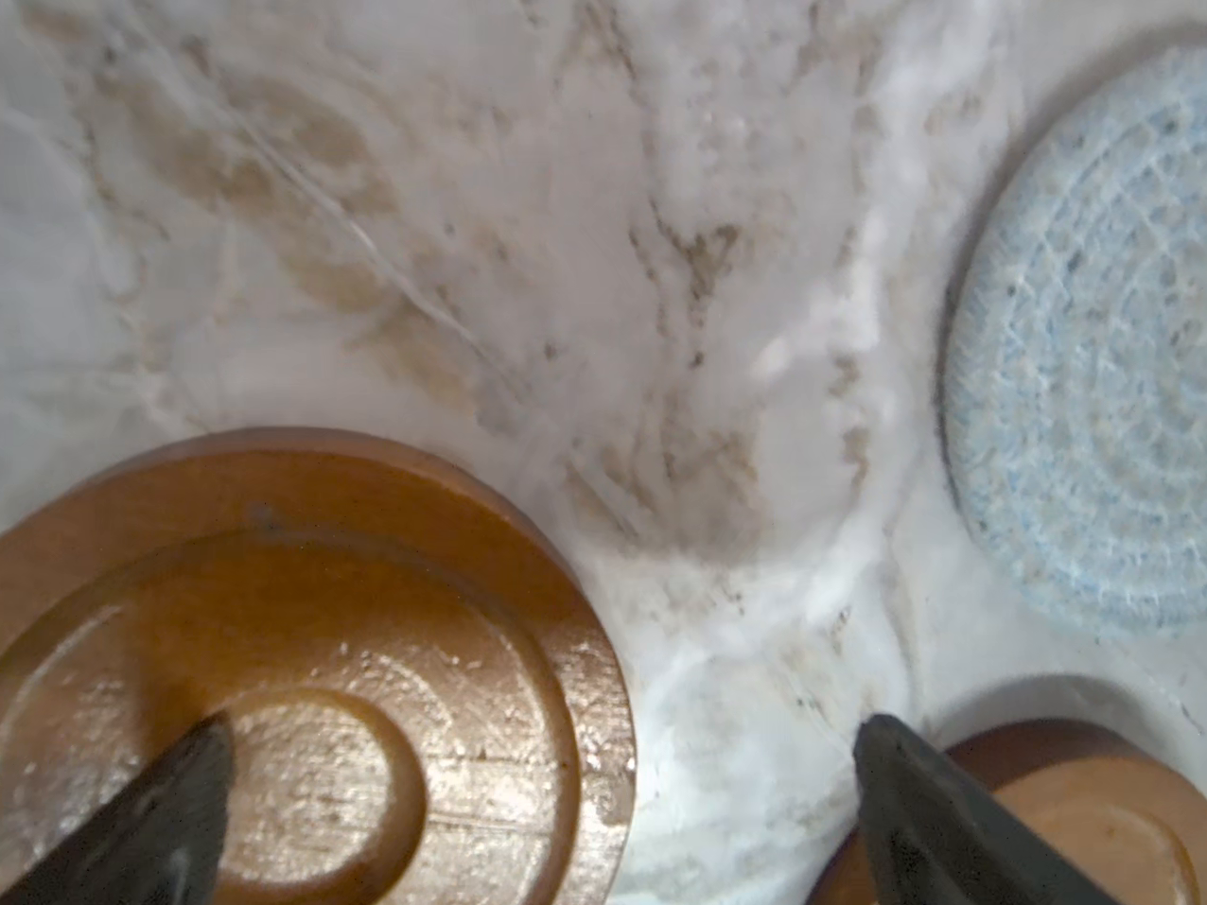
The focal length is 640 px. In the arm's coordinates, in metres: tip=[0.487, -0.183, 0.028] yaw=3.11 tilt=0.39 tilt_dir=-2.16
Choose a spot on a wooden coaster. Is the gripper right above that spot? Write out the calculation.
Wooden coaster: at (328, 590)
Spot straight below the gripper: (521, 736)
Error right in the image ≈ -0.029 m
Error up in the image ≈ 0.025 m
Image right, in the arm's axes = (cos(yaw), sin(yaw)) = (cos(3.11), sin(3.11)) = (-1.000, 0.032)
Image up, in the arm's axes = (-sin(yaw), cos(yaw)) = (-0.032, -1.000)
Move = error right × image right + error up × image up = -0.029 × (-1.000, 0.032) + 0.025 × (-0.032, -1.000) = (0.028, -0.026) m
New position = tip + move = (0.487, -0.183) + (0.028, -0.026) = (0.515, -0.209) m
Distance to move = √(0.028² + (-0.026)²) = 0.038 m
Lined up (within 0.02 m)? 0.038 ≥ 0.02, so no
